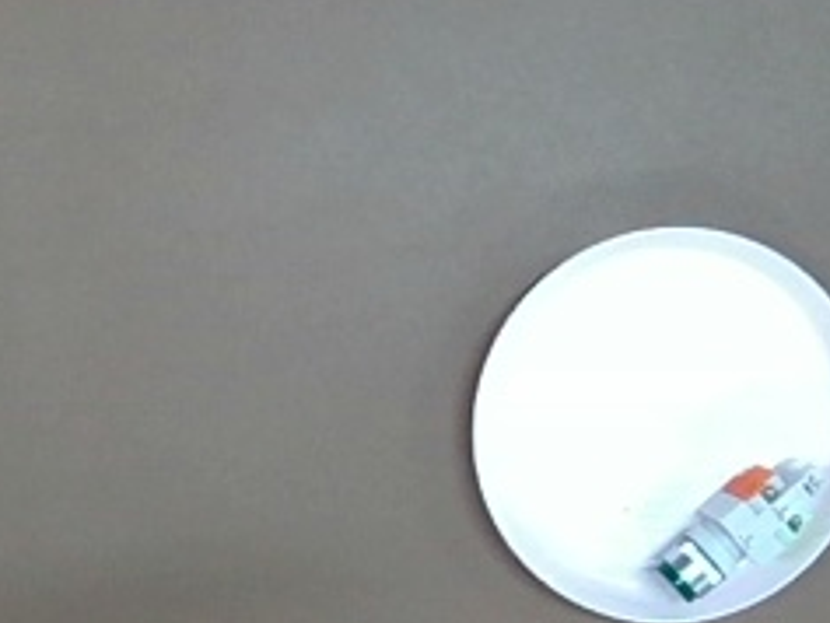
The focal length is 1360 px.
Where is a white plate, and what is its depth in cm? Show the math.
Location: (681, 355)
Endpoints: (672, 229), (672, 621)
Size in pixels = 621 - 229 = 392 px
Real size ≈ 18.3 cm
Distance from the camera = focal length · real size / size in pixels = 1360 · 18.3 / 392 = 63.5 cm
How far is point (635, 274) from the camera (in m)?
0.628
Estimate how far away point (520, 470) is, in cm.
63.8
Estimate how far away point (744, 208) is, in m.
0.628
